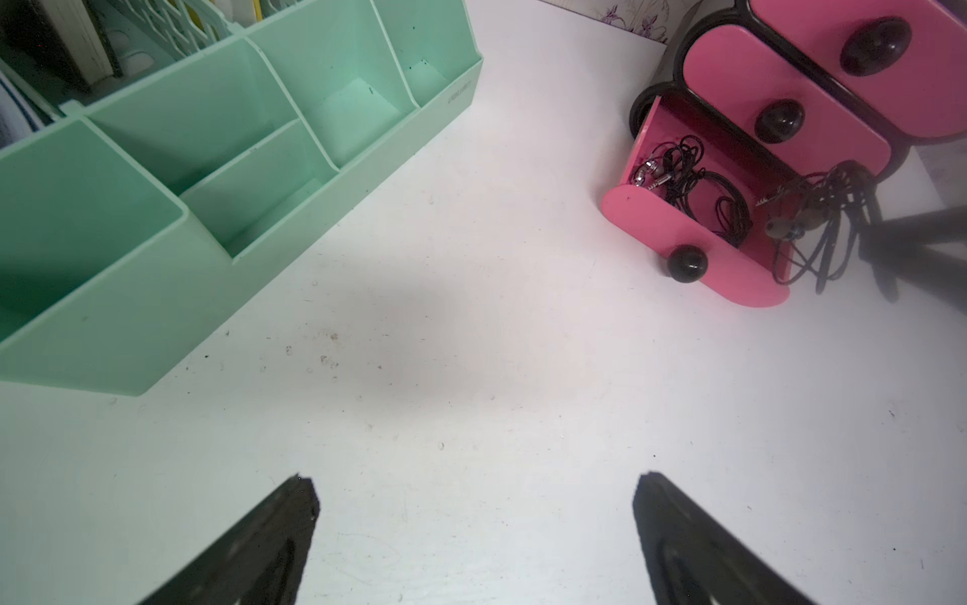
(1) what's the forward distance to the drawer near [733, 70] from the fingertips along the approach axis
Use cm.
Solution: 25.5 cm
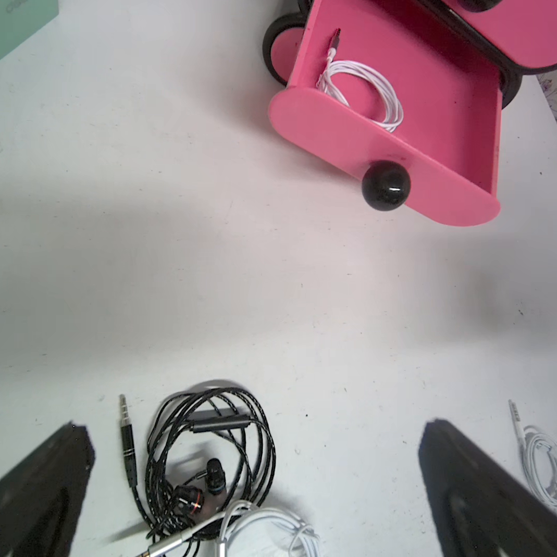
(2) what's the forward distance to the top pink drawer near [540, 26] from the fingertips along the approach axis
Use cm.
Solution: 20.0 cm
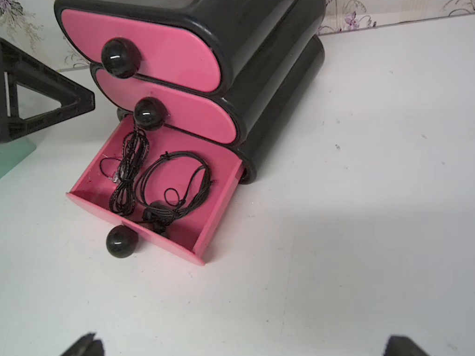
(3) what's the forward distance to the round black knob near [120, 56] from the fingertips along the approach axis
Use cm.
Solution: 20.1 cm
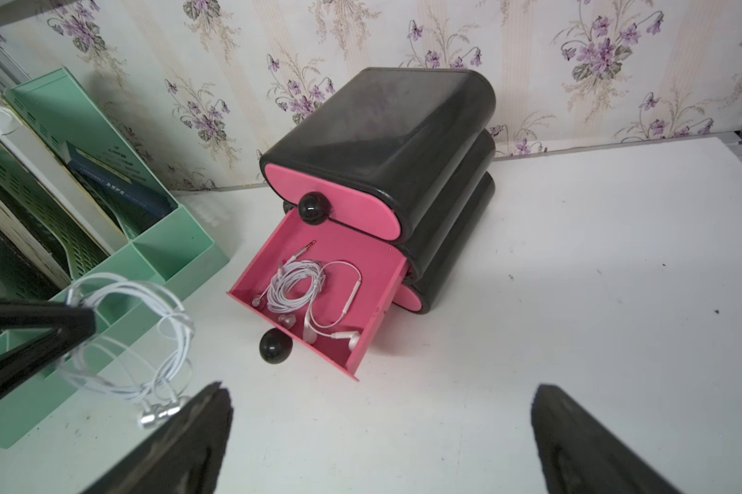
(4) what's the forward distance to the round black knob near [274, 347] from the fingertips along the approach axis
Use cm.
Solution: 15.4 cm
